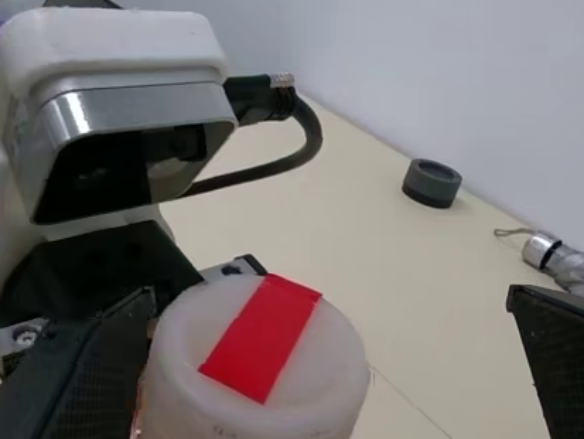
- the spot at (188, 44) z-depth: 122 mm
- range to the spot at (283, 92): 155 mm
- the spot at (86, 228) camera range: 151 mm
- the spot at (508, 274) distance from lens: 545 mm
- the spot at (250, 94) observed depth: 148 mm
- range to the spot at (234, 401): 85 mm
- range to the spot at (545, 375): 91 mm
